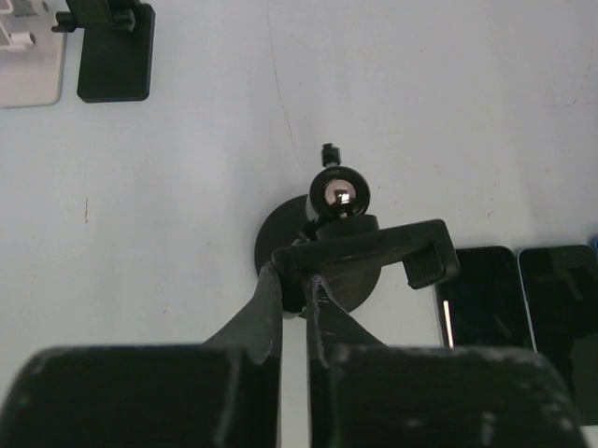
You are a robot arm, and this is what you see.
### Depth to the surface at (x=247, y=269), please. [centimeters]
32.6 centimeters

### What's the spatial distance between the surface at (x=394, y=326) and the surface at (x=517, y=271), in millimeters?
118 millimeters

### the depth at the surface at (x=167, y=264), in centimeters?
32.8 centimeters

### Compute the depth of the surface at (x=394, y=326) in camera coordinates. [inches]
12.3 inches

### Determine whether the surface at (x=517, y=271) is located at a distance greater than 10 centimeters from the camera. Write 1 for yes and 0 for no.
1

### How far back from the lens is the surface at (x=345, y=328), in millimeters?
86 millimeters

